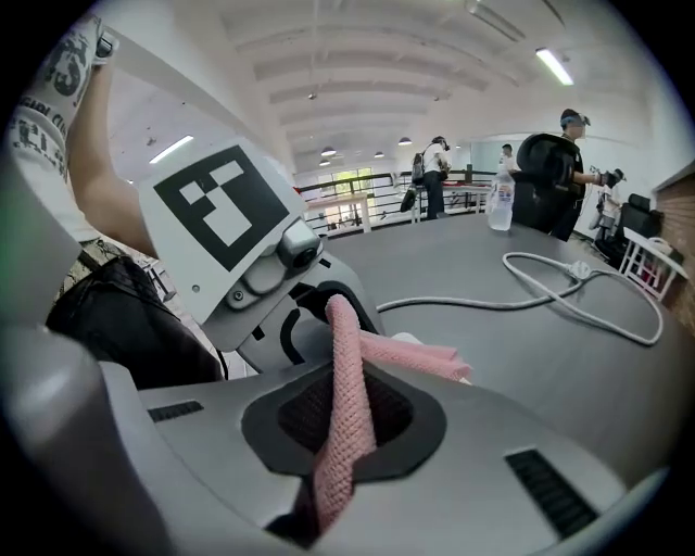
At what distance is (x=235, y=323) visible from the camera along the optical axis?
0.261ft

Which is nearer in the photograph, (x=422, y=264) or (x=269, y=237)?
(x=269, y=237)

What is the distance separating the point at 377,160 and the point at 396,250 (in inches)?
212.24

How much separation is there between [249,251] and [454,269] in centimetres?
30.9

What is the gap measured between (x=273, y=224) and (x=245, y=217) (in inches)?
0.58

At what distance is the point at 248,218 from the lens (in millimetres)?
69

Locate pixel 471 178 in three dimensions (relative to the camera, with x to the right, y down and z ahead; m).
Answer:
(3.454, -2.761, 3.605)

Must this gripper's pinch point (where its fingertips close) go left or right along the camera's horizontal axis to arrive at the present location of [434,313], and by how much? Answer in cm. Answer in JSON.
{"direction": "right", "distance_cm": 11.6}

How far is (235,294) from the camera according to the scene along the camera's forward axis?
77mm

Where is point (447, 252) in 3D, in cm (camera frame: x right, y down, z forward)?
(21.5, -5.1, 32.7)

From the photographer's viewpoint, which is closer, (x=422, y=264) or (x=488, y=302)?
(x=488, y=302)

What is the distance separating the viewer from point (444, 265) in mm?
285

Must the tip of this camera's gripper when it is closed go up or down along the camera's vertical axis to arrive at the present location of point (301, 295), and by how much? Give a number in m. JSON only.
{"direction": "up", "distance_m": 0.036}

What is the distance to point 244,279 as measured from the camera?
0.080 m

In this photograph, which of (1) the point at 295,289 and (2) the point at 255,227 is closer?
(2) the point at 255,227

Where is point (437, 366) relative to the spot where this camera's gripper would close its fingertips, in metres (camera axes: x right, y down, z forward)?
(0.073, 0.016, 0.000)

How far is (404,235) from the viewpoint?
456mm

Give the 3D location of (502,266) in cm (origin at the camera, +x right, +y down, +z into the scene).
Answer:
(29.2, -1.7, 24.7)

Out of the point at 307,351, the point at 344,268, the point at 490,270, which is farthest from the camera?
the point at 490,270

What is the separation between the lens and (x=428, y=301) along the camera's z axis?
8.30 inches

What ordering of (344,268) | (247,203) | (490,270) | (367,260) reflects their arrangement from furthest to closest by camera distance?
(367,260), (490,270), (344,268), (247,203)

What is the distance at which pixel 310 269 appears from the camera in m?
0.127

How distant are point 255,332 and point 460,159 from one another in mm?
6310

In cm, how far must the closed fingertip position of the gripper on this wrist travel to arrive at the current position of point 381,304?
13.0

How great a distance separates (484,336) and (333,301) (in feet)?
0.570

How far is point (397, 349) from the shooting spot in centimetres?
11.4

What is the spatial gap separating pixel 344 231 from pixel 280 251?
10.462 feet
